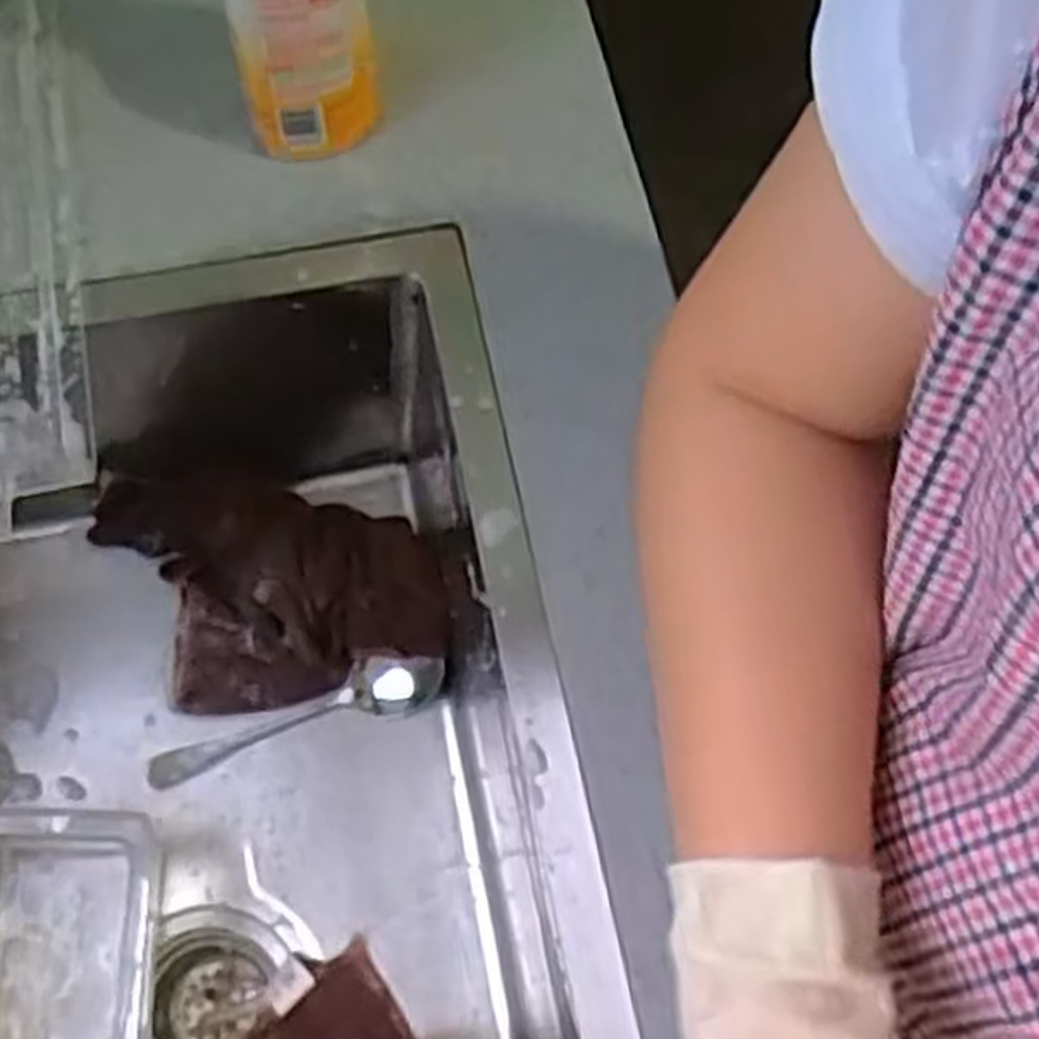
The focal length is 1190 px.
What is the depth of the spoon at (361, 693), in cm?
70.1
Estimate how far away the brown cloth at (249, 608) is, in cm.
72.4
